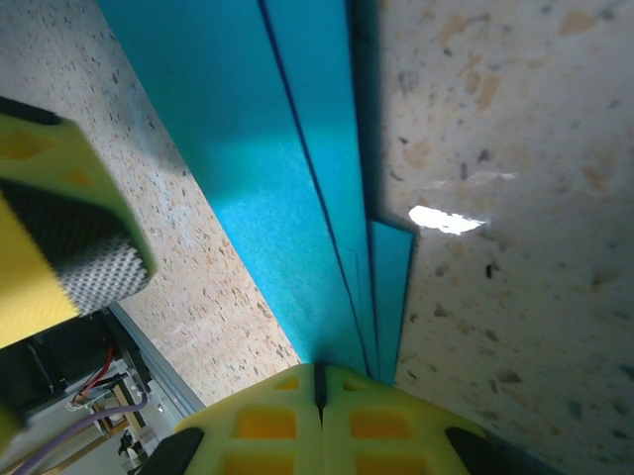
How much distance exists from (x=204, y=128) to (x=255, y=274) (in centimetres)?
3.5

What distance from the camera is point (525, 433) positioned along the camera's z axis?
5.7 cm

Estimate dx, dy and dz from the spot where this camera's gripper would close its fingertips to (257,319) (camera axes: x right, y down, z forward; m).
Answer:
(-0.020, -0.011, 0.024)

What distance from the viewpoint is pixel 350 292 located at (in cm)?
7.1

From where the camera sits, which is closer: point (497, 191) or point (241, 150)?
point (497, 191)

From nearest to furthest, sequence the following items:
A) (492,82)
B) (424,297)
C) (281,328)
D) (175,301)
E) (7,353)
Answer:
(492,82) → (424,297) → (281,328) → (175,301) → (7,353)

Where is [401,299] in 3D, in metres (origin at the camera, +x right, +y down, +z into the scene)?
(0.014, 0.009, 0.064)

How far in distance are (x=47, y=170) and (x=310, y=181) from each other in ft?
0.14

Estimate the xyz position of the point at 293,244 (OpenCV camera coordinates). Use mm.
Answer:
(-5, 1, 75)

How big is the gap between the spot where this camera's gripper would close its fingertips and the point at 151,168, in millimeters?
94

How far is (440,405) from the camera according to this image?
0.227 ft

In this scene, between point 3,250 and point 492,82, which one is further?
point 3,250

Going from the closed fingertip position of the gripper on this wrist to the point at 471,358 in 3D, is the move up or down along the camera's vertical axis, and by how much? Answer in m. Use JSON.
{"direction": "up", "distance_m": 0.017}

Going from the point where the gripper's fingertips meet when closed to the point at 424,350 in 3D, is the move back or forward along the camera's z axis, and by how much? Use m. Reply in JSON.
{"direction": "back", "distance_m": 0.027}

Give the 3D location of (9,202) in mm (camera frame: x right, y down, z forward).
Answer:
(-49, -6, 61)

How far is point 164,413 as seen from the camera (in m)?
0.40

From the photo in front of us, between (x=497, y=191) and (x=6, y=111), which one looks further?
(x=6, y=111)

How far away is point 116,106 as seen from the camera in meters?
0.14

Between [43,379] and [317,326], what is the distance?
1.425ft

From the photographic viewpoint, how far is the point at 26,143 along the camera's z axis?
7.0 centimetres

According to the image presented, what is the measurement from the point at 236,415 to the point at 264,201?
3.8cm

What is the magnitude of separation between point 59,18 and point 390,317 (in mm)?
162

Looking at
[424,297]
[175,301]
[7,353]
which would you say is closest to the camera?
[424,297]

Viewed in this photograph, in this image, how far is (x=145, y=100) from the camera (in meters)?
0.11

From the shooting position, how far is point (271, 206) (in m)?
0.07

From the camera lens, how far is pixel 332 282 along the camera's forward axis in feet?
0.24

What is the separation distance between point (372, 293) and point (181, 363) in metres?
0.21
